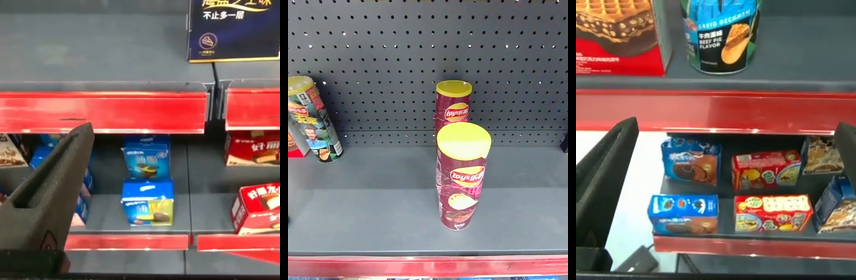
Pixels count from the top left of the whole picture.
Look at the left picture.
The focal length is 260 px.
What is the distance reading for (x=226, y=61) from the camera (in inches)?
9.60

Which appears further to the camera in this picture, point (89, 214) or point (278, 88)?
point (89, 214)

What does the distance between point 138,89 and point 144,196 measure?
280 mm

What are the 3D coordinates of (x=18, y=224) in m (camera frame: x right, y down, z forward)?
(-0.033, 0.023, 0.075)

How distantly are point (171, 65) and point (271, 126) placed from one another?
0.380 feet

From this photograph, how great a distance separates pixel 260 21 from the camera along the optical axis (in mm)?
212

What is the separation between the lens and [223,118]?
235mm

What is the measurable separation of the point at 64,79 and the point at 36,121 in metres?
0.050

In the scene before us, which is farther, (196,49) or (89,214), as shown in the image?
(89,214)

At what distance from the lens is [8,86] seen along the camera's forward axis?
0.837ft

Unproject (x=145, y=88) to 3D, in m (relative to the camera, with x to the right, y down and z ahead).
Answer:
(0.006, -0.047, 0.237)

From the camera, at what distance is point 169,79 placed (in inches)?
9.27

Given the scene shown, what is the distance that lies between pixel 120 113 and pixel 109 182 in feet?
1.380

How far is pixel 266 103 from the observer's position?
0.222 m

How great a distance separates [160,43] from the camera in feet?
0.921

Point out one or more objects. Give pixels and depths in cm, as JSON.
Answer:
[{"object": "dark blue box", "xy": [277, 26], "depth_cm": 21.3}]

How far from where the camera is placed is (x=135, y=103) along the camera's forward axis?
24.0 cm

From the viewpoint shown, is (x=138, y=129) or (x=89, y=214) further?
(x=89, y=214)
